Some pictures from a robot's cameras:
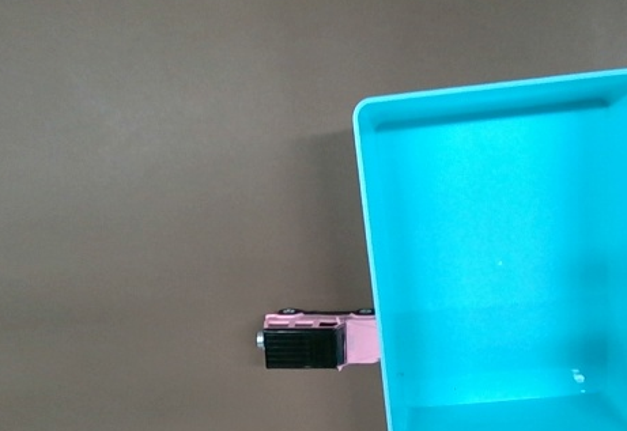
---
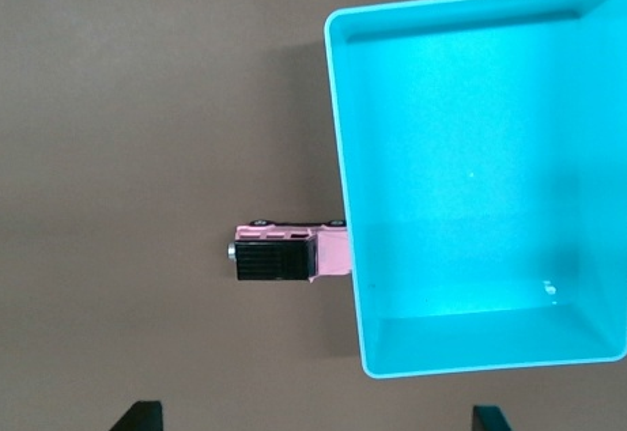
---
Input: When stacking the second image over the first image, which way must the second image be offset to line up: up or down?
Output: down
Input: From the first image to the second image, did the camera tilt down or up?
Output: down
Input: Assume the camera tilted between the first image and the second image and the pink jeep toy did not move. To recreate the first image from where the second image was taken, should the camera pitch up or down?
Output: up
